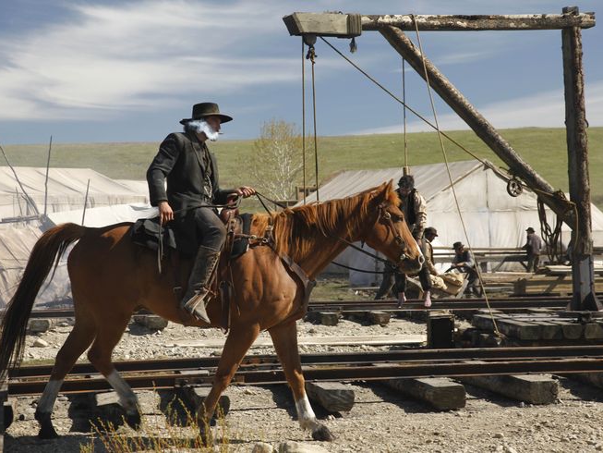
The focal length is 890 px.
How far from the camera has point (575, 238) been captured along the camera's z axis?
1181 centimetres

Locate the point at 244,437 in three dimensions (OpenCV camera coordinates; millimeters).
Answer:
(-461, 1698, 7153)

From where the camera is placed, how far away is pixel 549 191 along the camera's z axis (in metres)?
11.8

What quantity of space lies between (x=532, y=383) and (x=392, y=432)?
6.48 ft

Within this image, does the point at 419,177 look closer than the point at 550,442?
No

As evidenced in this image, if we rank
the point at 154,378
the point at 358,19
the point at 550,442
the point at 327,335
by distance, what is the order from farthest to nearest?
1. the point at 327,335
2. the point at 358,19
3. the point at 154,378
4. the point at 550,442

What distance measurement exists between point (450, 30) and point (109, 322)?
6.42 metres

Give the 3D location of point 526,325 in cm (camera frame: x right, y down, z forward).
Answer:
(287, 127, 1139)

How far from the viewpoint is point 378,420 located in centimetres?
784

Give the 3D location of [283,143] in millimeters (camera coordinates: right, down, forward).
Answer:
(-1506, -7088, 76298)

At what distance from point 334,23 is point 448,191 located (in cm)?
2187

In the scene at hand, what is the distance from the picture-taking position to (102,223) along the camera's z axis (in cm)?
3149

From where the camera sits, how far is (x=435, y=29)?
11.4 metres

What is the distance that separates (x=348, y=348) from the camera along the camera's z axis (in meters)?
13.2

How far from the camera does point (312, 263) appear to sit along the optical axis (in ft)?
24.7

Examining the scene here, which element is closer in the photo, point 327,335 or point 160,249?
point 160,249

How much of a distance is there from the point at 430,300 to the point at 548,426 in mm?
11031

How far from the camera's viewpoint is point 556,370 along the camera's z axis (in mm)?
9375

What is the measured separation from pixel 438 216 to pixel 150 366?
22972 mm

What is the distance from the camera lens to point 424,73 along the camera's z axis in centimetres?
1133

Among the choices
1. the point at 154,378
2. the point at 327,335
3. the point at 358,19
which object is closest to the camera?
the point at 154,378

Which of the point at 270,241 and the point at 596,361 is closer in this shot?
the point at 270,241

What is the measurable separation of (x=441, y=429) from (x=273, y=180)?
68.9 meters
